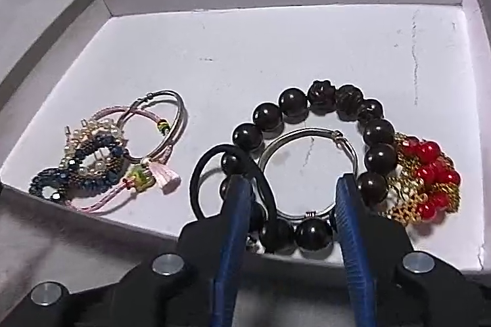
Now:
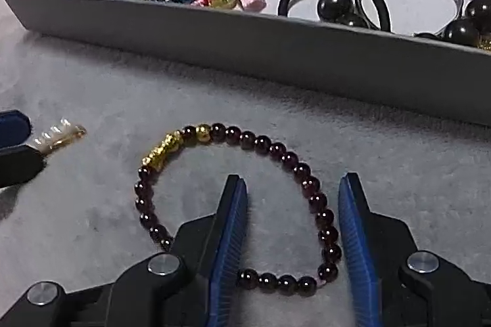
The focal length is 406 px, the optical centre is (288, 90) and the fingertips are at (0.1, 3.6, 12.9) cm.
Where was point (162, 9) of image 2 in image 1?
[84, 216]
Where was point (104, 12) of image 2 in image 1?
[42, 205]
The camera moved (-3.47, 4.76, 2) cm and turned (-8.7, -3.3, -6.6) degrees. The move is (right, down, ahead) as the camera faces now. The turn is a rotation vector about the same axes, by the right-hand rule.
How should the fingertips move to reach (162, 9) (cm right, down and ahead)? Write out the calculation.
Same point in image 1: (84, 216)
Lens distortion: too large to triangulate
Estimated depth ~ 13.4 cm
Right of the camera ~ -4.4 cm
Down from the camera ~ -2.8 cm
From the fingertips = (right, down, depth) - fingertips = (-4.4, -2.8, 13.4) - (0.1, 3.6, 12.9) = (-4.5, -6.4, 0.5) cm
Between the fingers? no
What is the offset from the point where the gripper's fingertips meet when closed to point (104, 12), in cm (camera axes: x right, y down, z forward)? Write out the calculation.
Same point in image 1: (42, 205)
Lens distortion: too large to triangulate
Estimated depth ~ 15.0 cm
Right of the camera ~ -7.4 cm
Down from the camera ~ -3.2 cm
From the fingertips = (right, down, depth) - fingertips = (-7.4, -3.2, 15.0) - (0.1, 3.6, 12.9) = (-7.5, -6.8, 2.1) cm
Between the fingers? no
